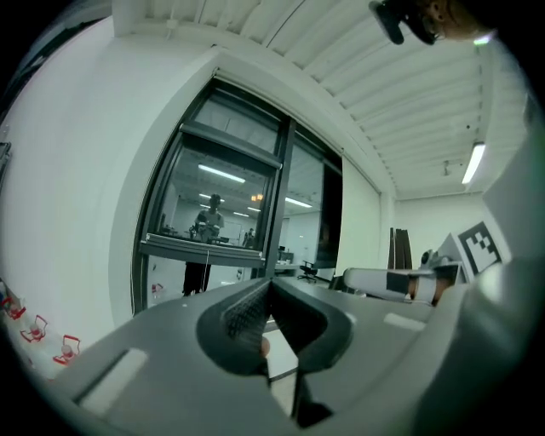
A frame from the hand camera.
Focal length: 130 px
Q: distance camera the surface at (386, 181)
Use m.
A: The camera is 1.94 m from the surface at (386, 181).
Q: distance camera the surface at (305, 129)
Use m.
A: The camera is 1.15 m from the surface at (305, 129).
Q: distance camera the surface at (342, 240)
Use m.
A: The camera is 1.25 m from the surface at (342, 240).
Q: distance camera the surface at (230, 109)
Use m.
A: The camera is 0.95 m from the surface at (230, 109).
